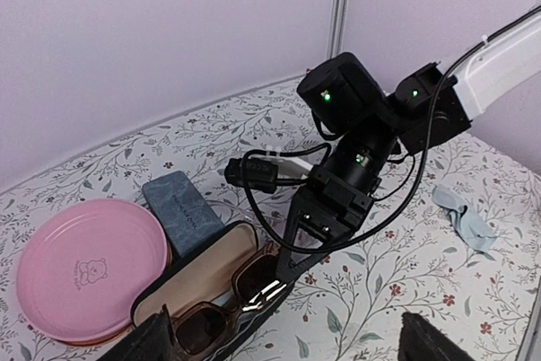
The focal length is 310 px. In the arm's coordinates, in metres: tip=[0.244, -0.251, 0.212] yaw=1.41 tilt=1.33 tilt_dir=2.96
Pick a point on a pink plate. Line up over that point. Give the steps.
Pink plate: pixel (88, 262)
Spot straight below the gripper: below the image
Offset right in the image ≈ -0.218 m
Offset up in the image ≈ 0.132 m
Image right, in the arm's axes = (cos(yaw), sin(yaw)) = (cos(1.41), sin(1.41)) = (0.160, 0.987)
Image up, in the arm's axes = (-sin(yaw), cos(yaw)) = (-0.987, 0.160)
Move = offset right × image right + offset up × image up = -0.218 × (0.160, 0.987) + 0.132 × (-0.987, 0.160) = (-0.165, -0.194) m
Target = tip + move = (0.244, -0.251) + (-0.165, -0.194) = (0.079, -0.445) m
Distance to move = √((-0.165)² + (-0.194)²) = 0.255 m
Lined up before the move (within 0.02 m)? 0.255 ≥ 0.02, so no
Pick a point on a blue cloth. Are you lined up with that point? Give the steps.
Blue cloth: pixel (471, 227)
Spot straight below the gripper: below the image
Offset right in the image ≈ 0.306 m
Offset up in the image ≈ 0.228 m
Image right, in the arm's axes = (cos(yaw), sin(yaw)) = (cos(1.41), sin(1.41)) = (0.160, 0.987)
Image up, in the arm's axes = (-sin(yaw), cos(yaw)) = (-0.987, 0.160)
Move = offset right × image right + offset up × image up = 0.306 × (0.160, 0.987) + 0.228 × (-0.987, 0.160) = (-0.176, 0.339) m
Target = tip + move = (0.244, -0.251) + (-0.176, 0.339) = (0.068, 0.088) m
Distance to move = √((-0.176)² + 0.339²) = 0.382 m
Lined up (within 0.02 m)? 0.382 ≥ 0.02, so no
